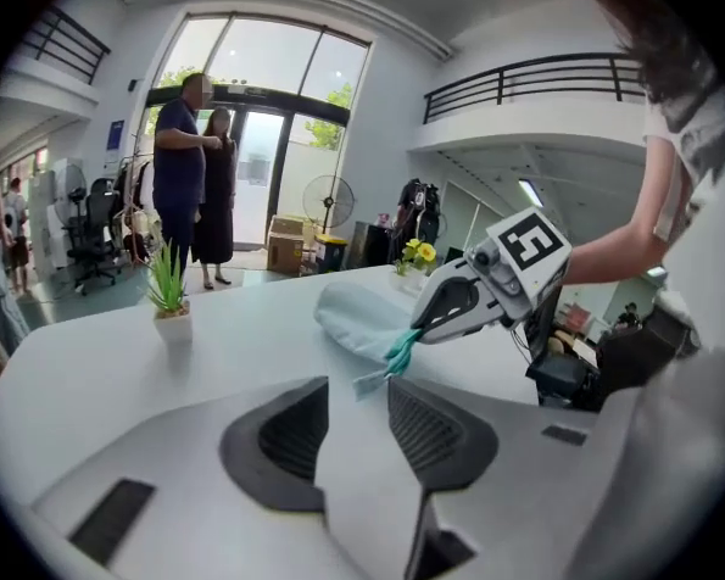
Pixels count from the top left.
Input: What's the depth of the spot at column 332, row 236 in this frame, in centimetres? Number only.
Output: 281.5
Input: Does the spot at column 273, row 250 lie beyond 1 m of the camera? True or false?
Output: True.
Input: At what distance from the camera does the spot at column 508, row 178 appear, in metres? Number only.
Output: 2.763
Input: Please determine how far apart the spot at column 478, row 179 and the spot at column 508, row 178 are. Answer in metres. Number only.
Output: 0.940
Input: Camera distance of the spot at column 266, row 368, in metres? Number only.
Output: 0.201
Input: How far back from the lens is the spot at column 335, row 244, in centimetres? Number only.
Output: 250.5
